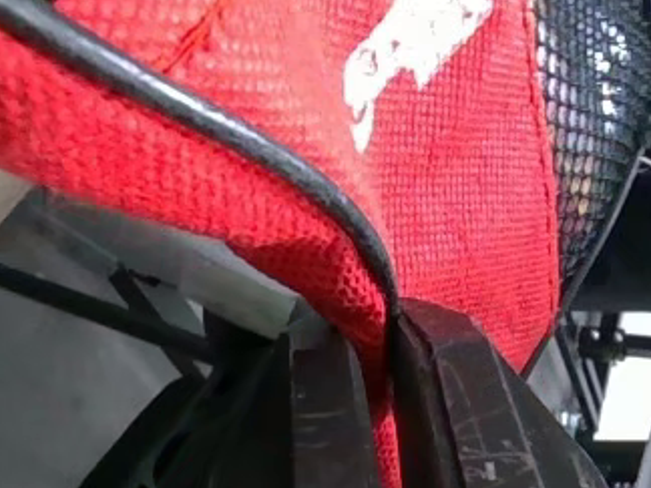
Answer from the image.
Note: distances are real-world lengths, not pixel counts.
Measured point to point, the spot at pixel x=459, y=73 and the spot at pixel x=258, y=252 are 3 inches apart.
Measured point to point, the spot at pixel x=350, y=394 and the spot at pixel x=141, y=175 are 1 inch apart.
Measured point to point, the black piping at x=330, y=207 and the spot at pixel x=372, y=3 are 2 inches apart.
Measured point to point, the spot at pixel x=497, y=45 and the spot at pixel x=328, y=231 are 3 inches apart.
Of the two, the spot at pixel x=372, y=3 and the spot at pixel x=141, y=175, the farther is the spot at pixel x=372, y=3.
The z-distance from the camera to the spot at pixel x=350, y=394 is 3 inches.
In camera coordinates, the black piping at x=330, y=207 has a depth of 3 inches.
